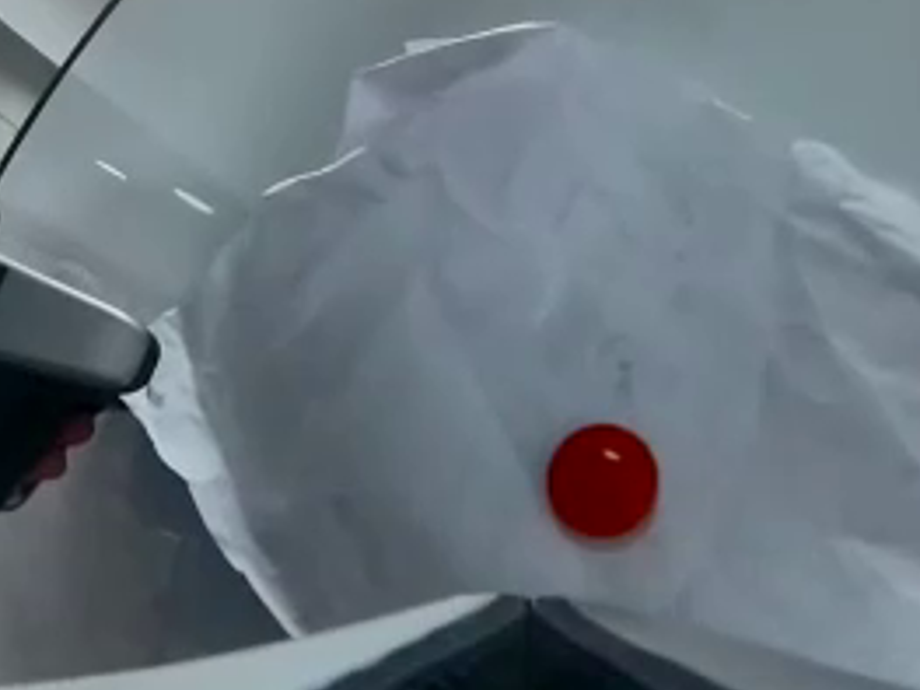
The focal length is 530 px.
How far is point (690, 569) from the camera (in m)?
0.12
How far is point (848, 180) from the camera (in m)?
0.14
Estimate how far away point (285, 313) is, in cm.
17.9
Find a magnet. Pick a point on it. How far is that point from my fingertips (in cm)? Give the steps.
Where the fingertips would meet: at (505, 581), depth ≈ 10.7 cm
Magnet: at (603, 485), depth ≈ 13.8 cm
Ahead = object depth − fingertip depth = 13.8 − 10.7 = 3.1 cm
Right of the fingertips ≈ 2.5 cm
Down from the fingertips ≈ -1.2 cm
Total distance = √(ahead² + right² + down²) = √(3.1² + 2.5² + (-1.2)²) = 4.2 cm
